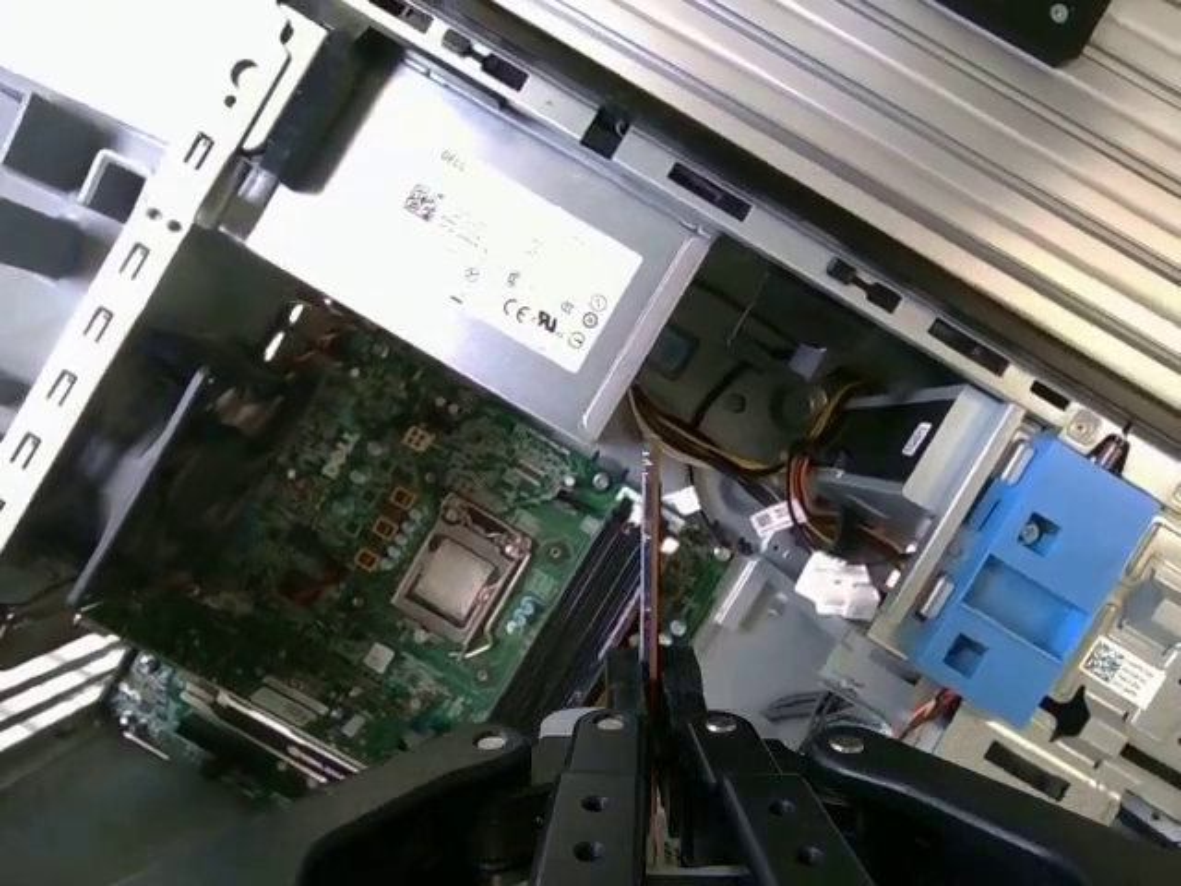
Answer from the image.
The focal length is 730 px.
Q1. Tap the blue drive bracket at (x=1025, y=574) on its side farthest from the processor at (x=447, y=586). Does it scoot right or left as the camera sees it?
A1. left

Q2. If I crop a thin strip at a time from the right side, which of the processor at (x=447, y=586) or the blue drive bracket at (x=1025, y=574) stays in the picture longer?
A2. the processor

